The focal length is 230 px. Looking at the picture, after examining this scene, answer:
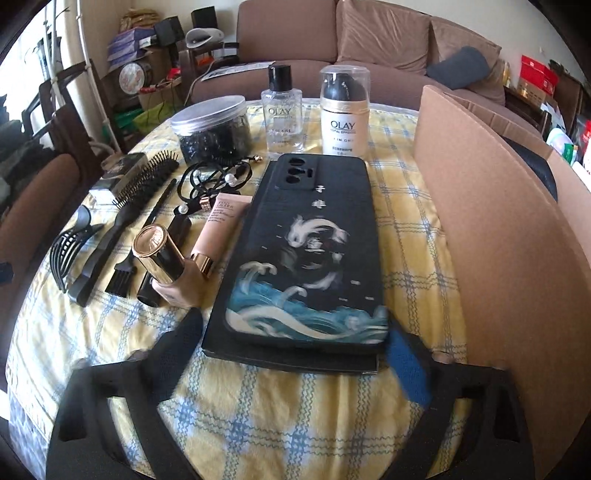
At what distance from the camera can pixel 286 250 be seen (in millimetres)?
121

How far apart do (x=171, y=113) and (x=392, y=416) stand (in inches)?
51.47

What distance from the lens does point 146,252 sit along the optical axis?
0.277ft

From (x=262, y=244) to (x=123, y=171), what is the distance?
21.3 cm

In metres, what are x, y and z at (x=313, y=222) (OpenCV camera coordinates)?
(0.014, -0.014, 0.133)

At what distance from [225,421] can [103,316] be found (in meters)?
0.115

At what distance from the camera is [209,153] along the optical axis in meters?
0.206

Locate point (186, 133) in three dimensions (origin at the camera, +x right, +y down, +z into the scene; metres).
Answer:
(-0.101, -0.109, 0.187)

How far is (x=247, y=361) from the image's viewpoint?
9.7 cm

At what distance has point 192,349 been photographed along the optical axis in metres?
0.091

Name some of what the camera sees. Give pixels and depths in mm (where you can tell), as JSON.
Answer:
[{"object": "flat black box", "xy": [229, 351], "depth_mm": 96}, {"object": "pink tube", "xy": [218, 225], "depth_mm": 150}, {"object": "gold-capped bottle", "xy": [163, 259], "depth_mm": 90}, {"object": "open cardboard box", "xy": [499, 240]}, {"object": "yellow checked cloth", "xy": [296, 417], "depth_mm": 84}]

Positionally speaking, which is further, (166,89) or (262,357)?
(166,89)

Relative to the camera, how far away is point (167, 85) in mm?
824

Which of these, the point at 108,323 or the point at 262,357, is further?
the point at 108,323

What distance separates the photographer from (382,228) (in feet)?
0.502

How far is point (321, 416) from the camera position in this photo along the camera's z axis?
0.275 ft

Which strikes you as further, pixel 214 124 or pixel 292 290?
pixel 214 124

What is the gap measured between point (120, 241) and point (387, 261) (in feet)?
0.717
